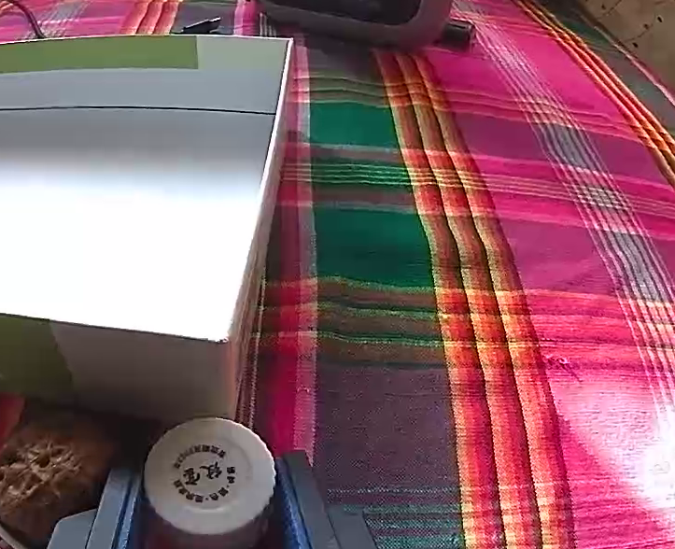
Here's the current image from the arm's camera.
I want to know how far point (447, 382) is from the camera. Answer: 151 millimetres
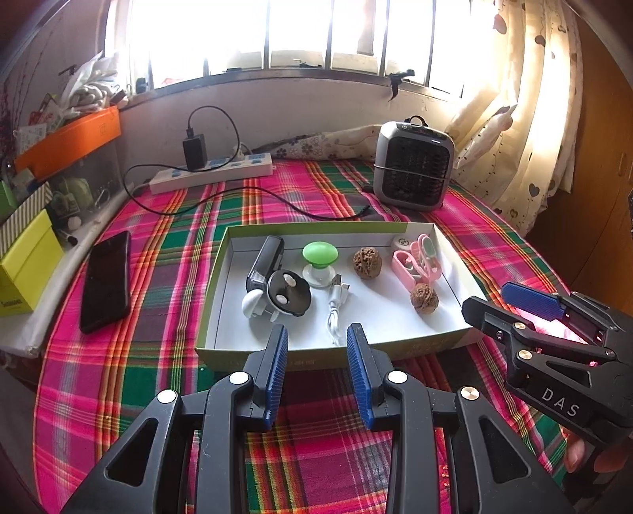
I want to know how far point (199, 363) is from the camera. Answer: 169 millimetres
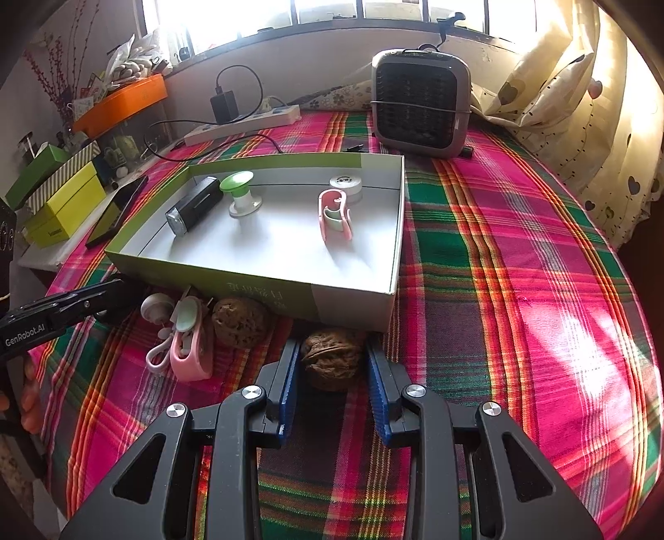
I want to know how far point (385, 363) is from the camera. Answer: 95 millimetres
